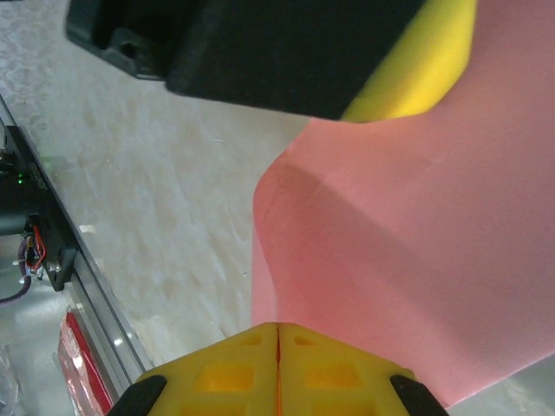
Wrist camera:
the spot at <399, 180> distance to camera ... 107 mm
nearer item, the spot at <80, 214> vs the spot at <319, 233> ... the spot at <319, 233>
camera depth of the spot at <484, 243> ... 94 mm
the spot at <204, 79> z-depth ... 61 mm
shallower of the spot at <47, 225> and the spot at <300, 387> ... the spot at <300, 387>
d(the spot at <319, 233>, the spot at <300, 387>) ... 74 mm
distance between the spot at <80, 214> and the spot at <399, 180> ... 273 mm
